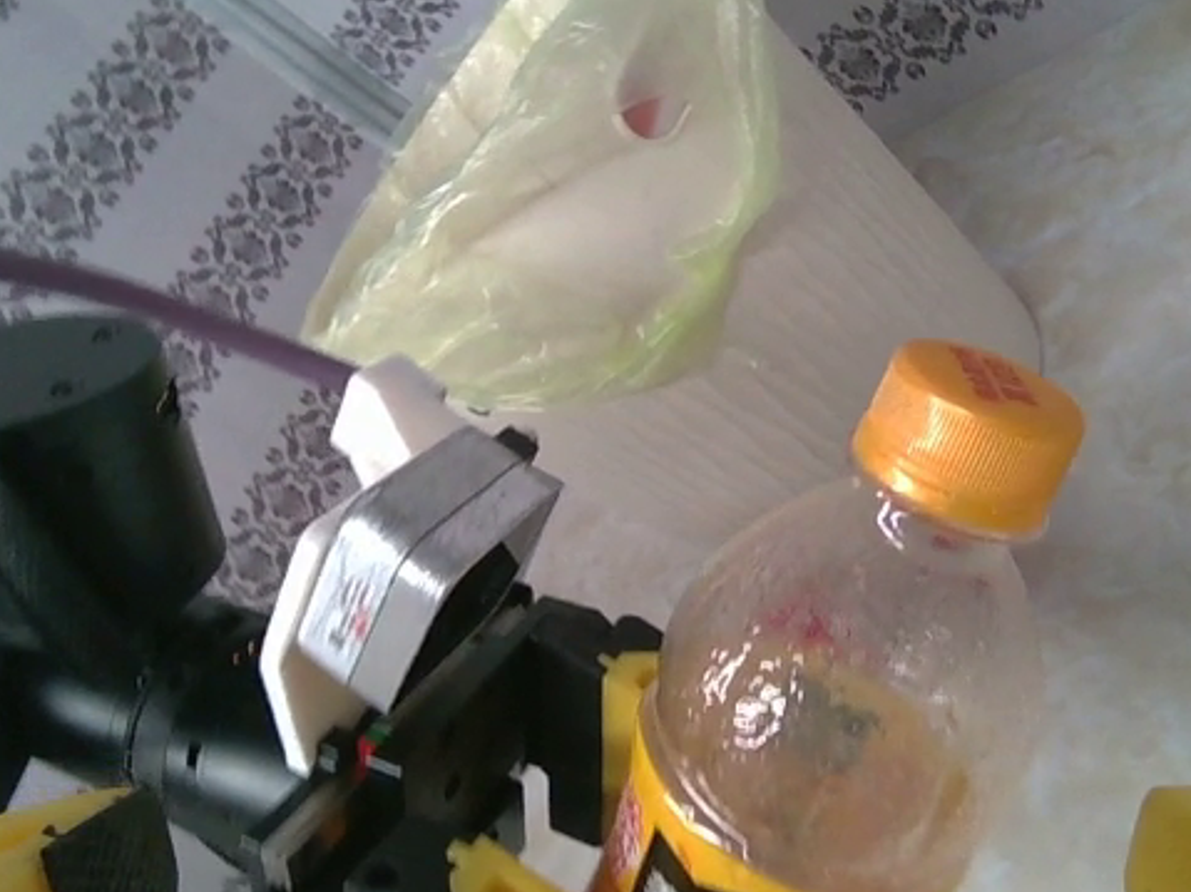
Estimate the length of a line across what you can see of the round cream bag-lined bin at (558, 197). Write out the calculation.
Actual size ≈ 21.1 cm
Edge pixels: (479, 404), (847, 104)
Apparent size = sqrt((847 - 479)^2 + (404 - 104)^2) = 475 px
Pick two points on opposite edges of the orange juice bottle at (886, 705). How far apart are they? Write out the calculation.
Actual size ≈ 6.2 cm
Edge pixels: (691, 589), (1016, 782)
Apparent size = sqrt((1016 - 691)^2 + (782 - 589)^2) = 378 px
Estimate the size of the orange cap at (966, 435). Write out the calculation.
Actual size ≈ 2.8 cm
Edge pixels: (878, 391), (1061, 483)
Apparent size = sqrt((1061 - 878)^2 + (483 - 391)^2) = 205 px
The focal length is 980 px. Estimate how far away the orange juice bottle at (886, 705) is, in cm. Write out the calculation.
Distance = focal length * actual size / apparent size = 980 * 6.2 / 378 = 16.1 cm
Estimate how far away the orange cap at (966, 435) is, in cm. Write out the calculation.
Distance = focal length * actual size / apparent size = 980 * 2.8 / 205 = 13.4 cm
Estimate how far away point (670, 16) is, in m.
0.34
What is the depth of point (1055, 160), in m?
0.58
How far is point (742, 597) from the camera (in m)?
0.16
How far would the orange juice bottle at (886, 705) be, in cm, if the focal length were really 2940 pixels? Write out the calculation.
Distance = focal length * actual size / apparent size = 2940 * 6.2 / 378 = 48.2 cm
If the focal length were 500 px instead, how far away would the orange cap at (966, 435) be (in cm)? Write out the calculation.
Distance = focal length * actual size / apparent size = 500 * 2.8 / 205 = 6.8 cm
